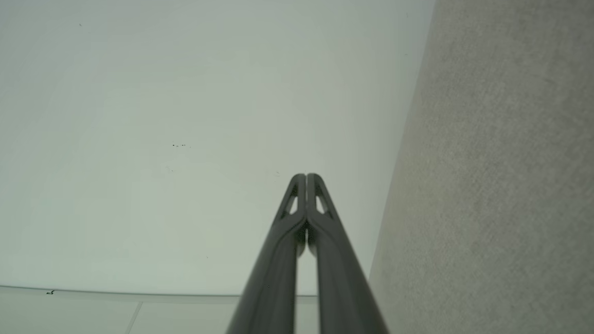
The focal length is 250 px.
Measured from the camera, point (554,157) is 0.130 m away.
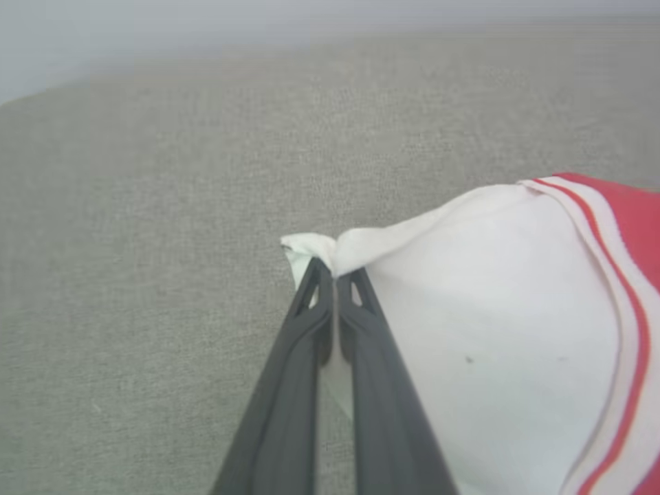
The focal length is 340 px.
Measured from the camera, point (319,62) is 0.285 m away.
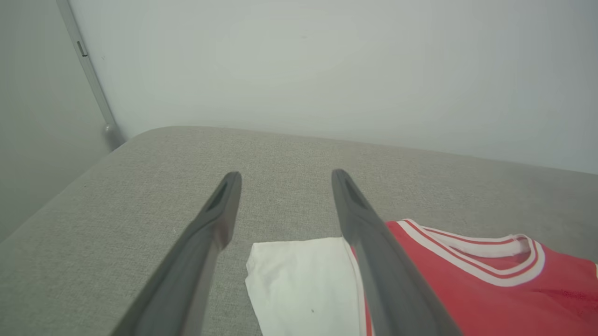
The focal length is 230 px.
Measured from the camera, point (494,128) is 0.584 m away.
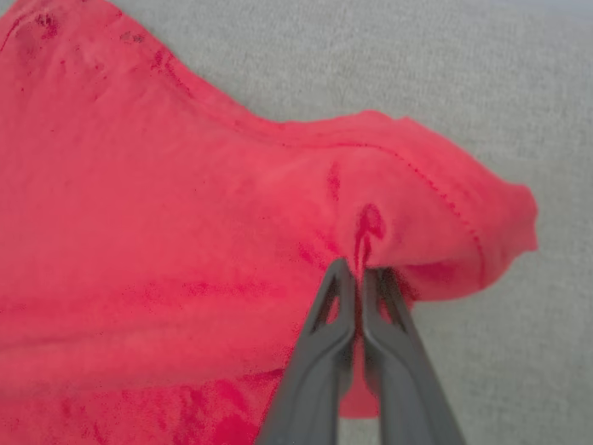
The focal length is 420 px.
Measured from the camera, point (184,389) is 0.191 m away.
